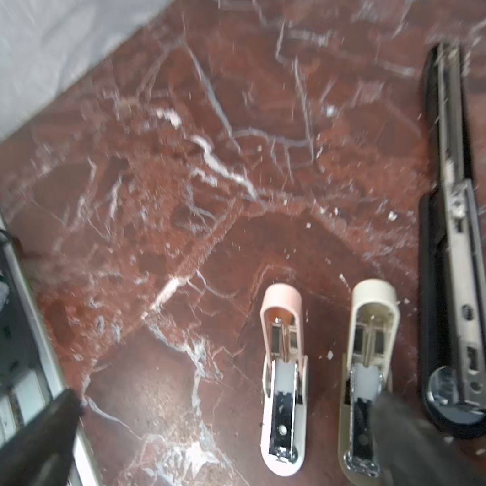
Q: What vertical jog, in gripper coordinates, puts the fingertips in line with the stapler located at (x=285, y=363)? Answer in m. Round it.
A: down by 0.08
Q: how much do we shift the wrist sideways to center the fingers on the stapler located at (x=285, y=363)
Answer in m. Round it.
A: right by 0.04
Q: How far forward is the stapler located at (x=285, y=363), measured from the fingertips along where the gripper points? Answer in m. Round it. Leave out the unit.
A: 0.08
